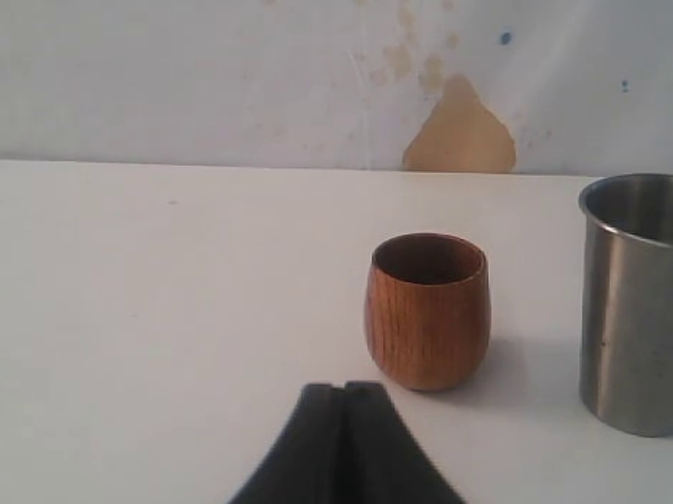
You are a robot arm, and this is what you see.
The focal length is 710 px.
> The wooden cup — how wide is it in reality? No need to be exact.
About 7 centimeters, judging by the image.
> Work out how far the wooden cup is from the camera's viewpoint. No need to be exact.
Looks like 40 centimeters.
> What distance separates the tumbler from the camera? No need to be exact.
I'd estimate 34 centimeters.
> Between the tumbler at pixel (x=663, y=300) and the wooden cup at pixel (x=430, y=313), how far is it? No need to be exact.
It's about 12 centimeters.
